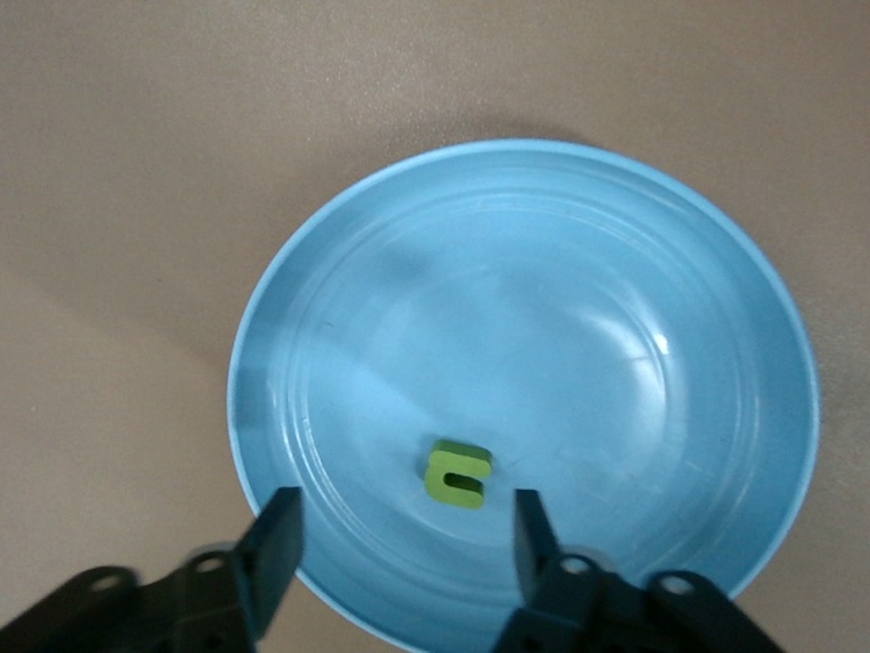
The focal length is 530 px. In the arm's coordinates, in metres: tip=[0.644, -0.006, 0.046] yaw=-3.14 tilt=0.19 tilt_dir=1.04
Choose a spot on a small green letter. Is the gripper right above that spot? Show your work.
Small green letter: pixel (458, 474)
Spot straight below the gripper: (422, 467)
Gap right in the picture ≈ 0.013 m
Gap up in the picture ≈ -0.002 m
Picture right, in the arm's axes = (cos(yaw), sin(yaw)) = (cos(-3.14), sin(-3.14)) = (-1.000, -0.002)
Picture up, in the arm's axes = (-sin(yaw), cos(yaw)) = (0.002, -1.000)
Move = gap right × picture right + gap up × picture up = 0.013 × (-1.000, -0.002) + (-0.002) × (0.002, -1.000) = (-0.013, 0.002) m
Target = tip + move = (0.644, -0.006) + (-0.013, 0.002) = (0.631, -0.004) m
Distance to move = √((-0.013)² + 0.002²) = 0.013 m
Lined up (within 0.02 m)? 0.013 < 0.02, so yes
